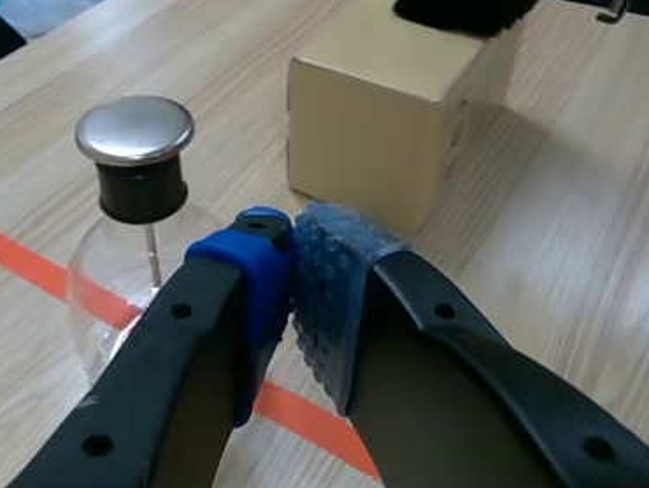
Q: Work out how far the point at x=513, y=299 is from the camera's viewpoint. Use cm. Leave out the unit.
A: 42
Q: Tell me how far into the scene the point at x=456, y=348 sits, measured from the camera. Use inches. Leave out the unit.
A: 3
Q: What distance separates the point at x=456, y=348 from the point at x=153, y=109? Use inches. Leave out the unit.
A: 9
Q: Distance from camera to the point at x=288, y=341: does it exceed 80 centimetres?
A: No.
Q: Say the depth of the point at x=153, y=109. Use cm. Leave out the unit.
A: 29
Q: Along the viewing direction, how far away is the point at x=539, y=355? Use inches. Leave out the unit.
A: 15
